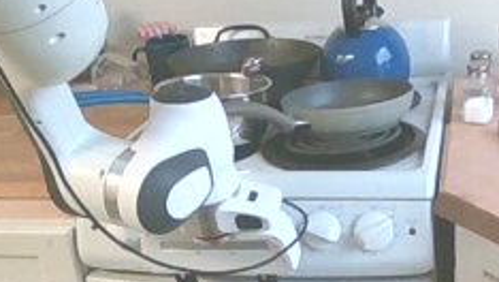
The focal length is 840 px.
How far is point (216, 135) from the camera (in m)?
0.947
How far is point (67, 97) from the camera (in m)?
0.885
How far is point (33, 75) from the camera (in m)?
0.748
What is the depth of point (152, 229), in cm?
88.7
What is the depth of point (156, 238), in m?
1.049
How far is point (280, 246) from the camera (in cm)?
101.1
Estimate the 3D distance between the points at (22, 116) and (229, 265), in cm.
32.5
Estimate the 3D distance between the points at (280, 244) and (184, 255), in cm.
13.3
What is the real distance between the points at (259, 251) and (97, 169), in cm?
23.3
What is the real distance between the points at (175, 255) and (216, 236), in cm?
7.7
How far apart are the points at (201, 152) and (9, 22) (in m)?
0.275
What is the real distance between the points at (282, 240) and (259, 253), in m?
0.043
